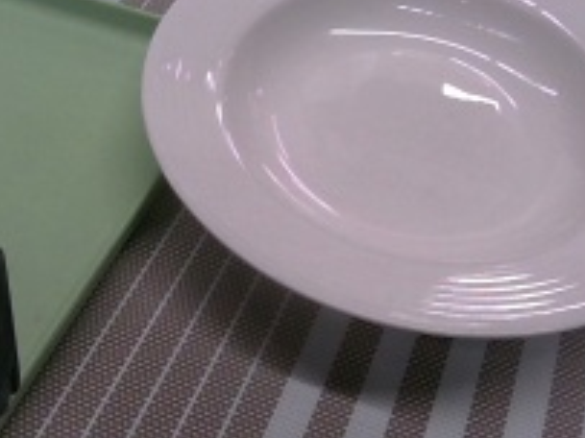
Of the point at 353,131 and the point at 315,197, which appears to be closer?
the point at 315,197

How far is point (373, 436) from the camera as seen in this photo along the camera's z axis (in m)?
0.195

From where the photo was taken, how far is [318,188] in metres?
0.241

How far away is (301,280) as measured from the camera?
188 mm

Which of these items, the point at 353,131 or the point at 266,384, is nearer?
the point at 266,384

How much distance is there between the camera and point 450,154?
0.257 meters

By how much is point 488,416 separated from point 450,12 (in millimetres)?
180

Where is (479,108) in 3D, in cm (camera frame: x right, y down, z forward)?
(8.0, -4.7, 27.2)

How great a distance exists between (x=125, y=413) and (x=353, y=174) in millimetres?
122

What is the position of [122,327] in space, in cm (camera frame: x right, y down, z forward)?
(-5.8, 3.7, 21.0)

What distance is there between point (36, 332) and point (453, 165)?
0.554 ft

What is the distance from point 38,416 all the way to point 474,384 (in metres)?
0.140

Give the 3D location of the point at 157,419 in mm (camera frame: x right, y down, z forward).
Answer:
(-42, 63, 193)

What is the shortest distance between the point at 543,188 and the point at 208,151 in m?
0.130

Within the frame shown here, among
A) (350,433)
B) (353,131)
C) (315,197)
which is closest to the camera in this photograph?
(350,433)

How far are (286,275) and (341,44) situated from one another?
0.137m

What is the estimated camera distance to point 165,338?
0.209 m

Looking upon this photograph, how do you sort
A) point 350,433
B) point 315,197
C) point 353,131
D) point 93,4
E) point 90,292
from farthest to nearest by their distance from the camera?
point 93,4, point 353,131, point 315,197, point 90,292, point 350,433

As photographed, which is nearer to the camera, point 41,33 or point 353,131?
point 353,131

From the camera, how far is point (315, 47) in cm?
28.1

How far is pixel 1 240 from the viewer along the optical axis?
22.8cm

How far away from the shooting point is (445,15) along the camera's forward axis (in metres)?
0.291

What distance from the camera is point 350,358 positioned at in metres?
0.210
